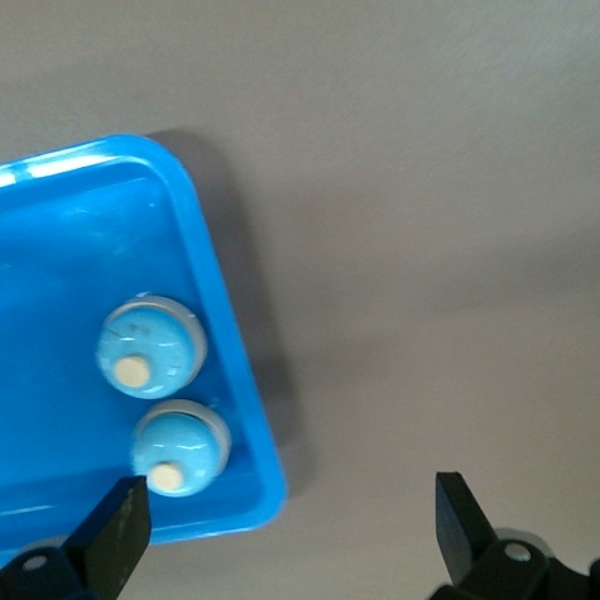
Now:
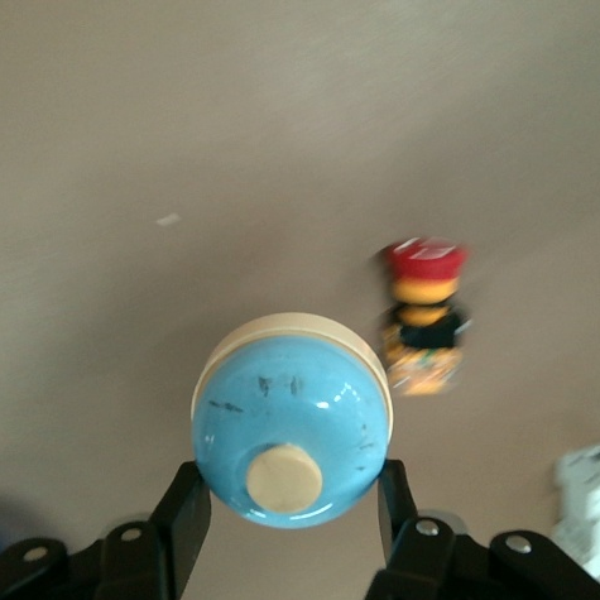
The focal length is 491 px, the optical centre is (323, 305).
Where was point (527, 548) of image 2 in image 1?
on the gripper
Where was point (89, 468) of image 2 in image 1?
[312, 140]
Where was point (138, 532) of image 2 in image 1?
on the gripper
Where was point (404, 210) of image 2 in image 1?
out of view
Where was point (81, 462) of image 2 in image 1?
[307, 131]
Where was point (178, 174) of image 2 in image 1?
out of view
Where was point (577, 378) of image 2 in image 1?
out of view
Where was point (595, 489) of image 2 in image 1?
out of view
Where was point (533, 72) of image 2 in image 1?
out of view
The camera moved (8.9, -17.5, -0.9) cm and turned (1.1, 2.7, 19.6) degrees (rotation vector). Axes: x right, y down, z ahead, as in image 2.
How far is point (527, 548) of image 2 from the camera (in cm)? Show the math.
Match in image 1: it moves with the camera, so can't triangulate
Depth by eye ≈ 10.3 cm
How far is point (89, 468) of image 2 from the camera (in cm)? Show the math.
Match in image 1: (312, 140)
Lens distortion: small
Corrected for the turn = (312, 140) rotated by (-1.1, -2.7, -19.6) degrees = (236, 167)
Parallax in y = 167 - 468 = -301 px
Pixels from centre = 167 - 305 = -138 px
Depth = (focal length * move down - pixels from centre * move ahead) / parallax = (491 * (-17.5) - (-138) * (-0.9)) / (-301) = (-8592.5 - 124.2) / (-301) = -8716.7 / (-301) = 29.0 cm
